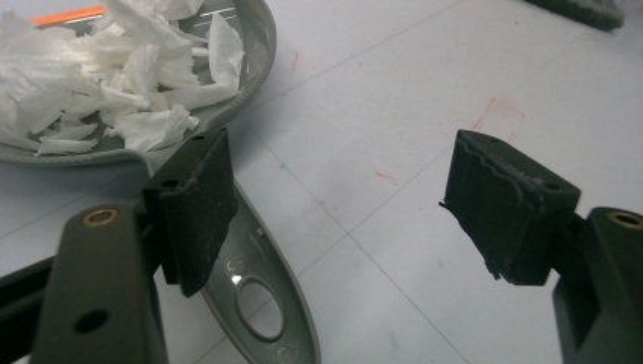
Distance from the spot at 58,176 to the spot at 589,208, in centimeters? 28.3 centimeters
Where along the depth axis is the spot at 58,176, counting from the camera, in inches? 6.1 inches
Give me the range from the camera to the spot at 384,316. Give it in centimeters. 14.3 centimeters
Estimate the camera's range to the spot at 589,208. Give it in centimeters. 19.0 centimeters
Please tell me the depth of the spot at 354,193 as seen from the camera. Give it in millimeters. 173 millimeters
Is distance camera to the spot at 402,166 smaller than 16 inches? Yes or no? Yes
